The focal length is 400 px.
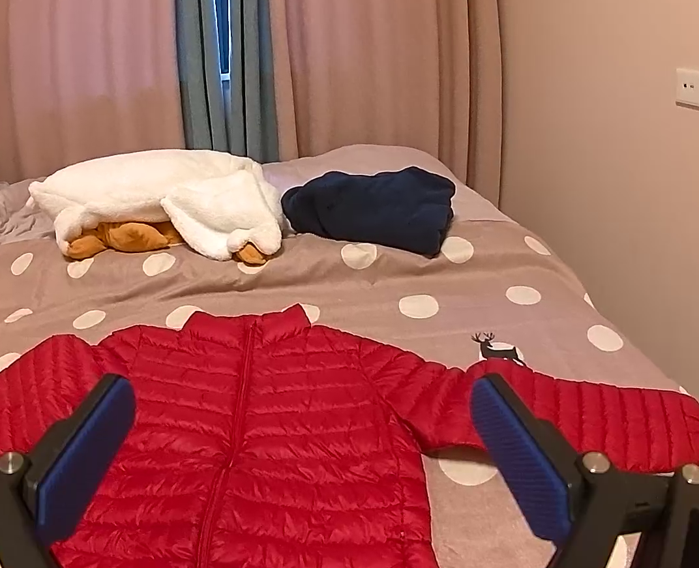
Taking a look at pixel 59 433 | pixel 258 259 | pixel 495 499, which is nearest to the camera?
pixel 59 433

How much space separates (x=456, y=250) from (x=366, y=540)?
0.576m

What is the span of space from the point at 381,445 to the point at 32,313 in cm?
70.6

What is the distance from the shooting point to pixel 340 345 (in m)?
0.531

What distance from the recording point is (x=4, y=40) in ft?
3.064

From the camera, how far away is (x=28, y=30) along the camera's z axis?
965 millimetres

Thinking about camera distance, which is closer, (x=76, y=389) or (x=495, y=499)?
(x=495, y=499)

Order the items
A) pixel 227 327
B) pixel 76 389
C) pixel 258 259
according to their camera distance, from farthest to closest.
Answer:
pixel 258 259, pixel 227 327, pixel 76 389

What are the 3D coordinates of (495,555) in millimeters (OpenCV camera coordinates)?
(139, 245, 284)

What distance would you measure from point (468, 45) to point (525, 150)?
1.509ft

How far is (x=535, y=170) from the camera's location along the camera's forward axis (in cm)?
132.7

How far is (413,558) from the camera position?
0.891ft

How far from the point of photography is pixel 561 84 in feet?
3.512

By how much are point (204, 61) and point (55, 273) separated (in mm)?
938

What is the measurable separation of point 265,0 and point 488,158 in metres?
1.053

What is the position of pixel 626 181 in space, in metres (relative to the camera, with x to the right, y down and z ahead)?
(0.780, -0.267, 0.893)

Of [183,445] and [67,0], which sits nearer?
[183,445]

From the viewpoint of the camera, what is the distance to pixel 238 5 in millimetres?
1108

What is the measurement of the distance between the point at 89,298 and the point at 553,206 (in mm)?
1392

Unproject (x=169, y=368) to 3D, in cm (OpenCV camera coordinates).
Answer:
(-22.7, 11.0, 46.5)

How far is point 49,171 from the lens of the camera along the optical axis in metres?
1.271

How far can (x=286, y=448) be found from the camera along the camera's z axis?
1.238ft

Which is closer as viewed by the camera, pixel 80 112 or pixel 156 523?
pixel 156 523
